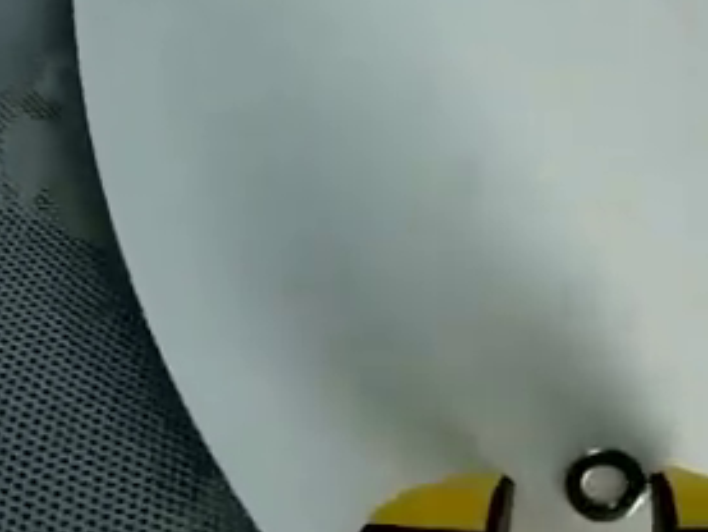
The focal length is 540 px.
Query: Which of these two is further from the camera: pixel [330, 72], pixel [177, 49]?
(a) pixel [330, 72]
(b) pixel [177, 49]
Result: (b)
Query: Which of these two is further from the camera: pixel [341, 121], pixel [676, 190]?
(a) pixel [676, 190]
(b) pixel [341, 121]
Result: (b)
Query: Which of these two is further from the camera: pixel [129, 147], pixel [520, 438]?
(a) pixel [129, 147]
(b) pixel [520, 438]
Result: (a)
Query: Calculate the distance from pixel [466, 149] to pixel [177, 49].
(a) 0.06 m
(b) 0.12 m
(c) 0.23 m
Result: (b)
